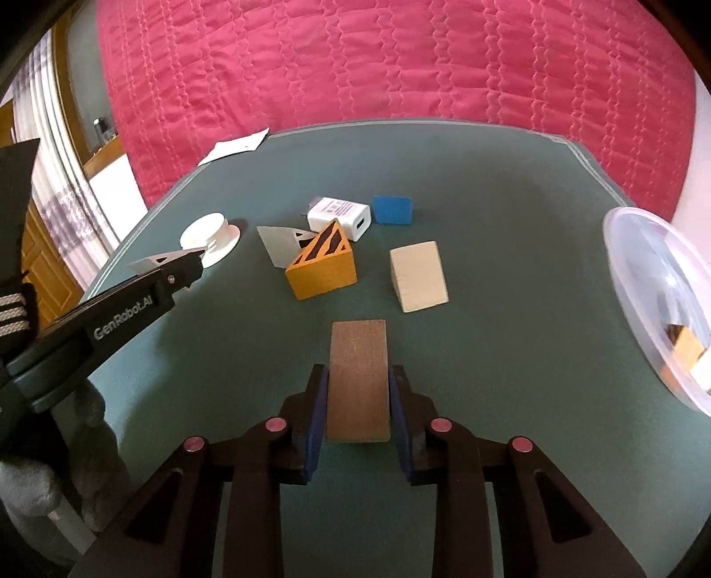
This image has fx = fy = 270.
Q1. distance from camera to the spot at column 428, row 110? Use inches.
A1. I'd say 16.9 in.

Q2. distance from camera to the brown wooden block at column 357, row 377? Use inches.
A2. I'd say 4.5 in.

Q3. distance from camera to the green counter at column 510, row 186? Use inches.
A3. I'd say 9.7 in.

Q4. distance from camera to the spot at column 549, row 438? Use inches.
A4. I'd say 4.0 in.

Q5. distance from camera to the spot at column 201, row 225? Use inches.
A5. I'd say 9.0 in.

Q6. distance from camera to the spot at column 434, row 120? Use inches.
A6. I'd say 16.4 in.

